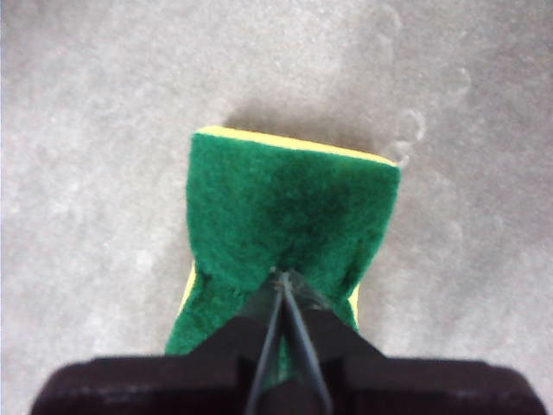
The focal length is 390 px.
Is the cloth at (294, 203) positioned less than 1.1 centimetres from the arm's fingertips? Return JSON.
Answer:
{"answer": false}
